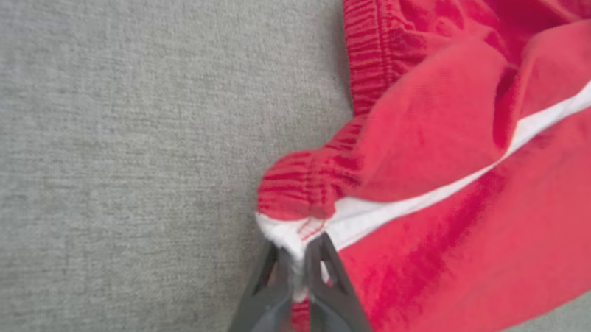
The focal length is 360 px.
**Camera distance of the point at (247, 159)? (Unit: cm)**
13 cm

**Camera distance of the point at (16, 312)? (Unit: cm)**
8 cm

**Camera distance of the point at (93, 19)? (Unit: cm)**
12 cm

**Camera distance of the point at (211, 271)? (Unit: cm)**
11 cm

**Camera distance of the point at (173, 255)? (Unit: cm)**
10 cm

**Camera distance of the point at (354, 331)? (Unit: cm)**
7 cm

